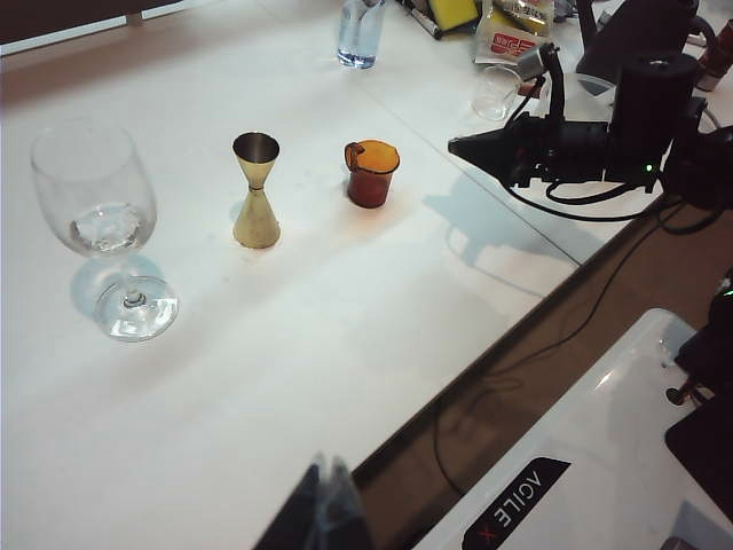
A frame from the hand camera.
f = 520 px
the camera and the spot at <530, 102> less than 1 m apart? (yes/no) yes
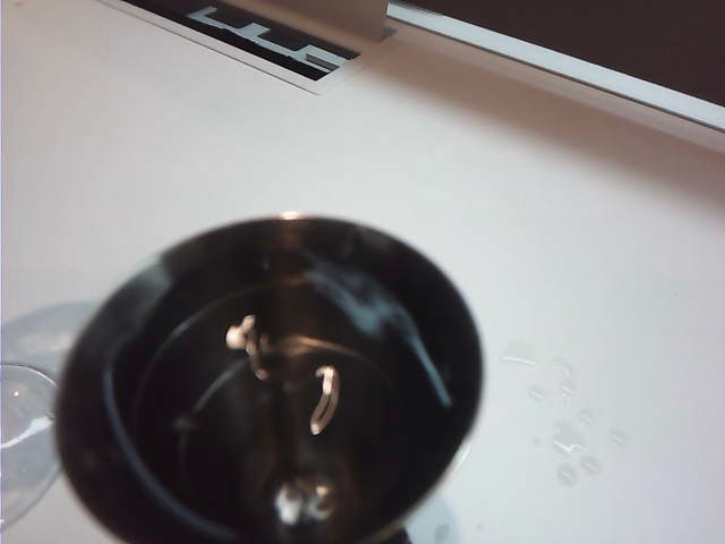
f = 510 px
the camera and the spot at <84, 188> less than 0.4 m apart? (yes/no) yes
